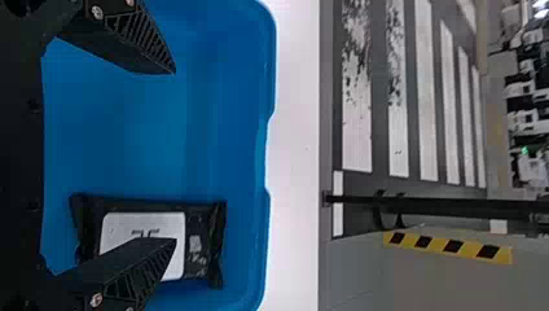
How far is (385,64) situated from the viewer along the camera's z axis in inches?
96.30

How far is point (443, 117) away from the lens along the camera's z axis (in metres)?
3.549

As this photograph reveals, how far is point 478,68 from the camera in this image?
531.0cm

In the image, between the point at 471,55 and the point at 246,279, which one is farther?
the point at 471,55

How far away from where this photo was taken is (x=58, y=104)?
239mm

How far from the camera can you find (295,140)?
17.17 inches

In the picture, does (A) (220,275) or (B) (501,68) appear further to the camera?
(B) (501,68)

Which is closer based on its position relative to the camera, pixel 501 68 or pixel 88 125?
pixel 88 125

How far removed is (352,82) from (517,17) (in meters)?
8.492

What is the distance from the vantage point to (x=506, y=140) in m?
5.937

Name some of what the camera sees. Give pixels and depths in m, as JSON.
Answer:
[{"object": "black package", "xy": [202, 246], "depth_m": 0.283}]

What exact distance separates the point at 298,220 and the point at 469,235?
215.6 centimetres

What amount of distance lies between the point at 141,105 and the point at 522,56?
9.181 m

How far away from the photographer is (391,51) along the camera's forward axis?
256.7cm

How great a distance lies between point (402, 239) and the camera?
2064 mm

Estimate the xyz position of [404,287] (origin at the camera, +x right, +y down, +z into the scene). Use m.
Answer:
(0.899, 0.951, 1.997)

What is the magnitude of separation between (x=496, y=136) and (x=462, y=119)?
1.985 meters

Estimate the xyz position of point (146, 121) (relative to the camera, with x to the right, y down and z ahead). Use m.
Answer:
(-0.136, -0.034, 0.289)
